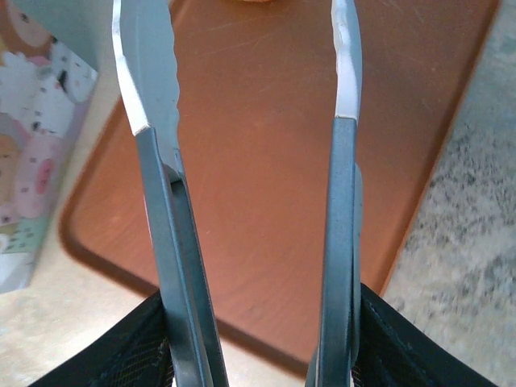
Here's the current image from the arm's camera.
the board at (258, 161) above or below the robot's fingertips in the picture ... Above.
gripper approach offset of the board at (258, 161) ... 18.3 cm.
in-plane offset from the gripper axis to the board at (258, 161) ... 0.4 cm left / 3.0 cm down.
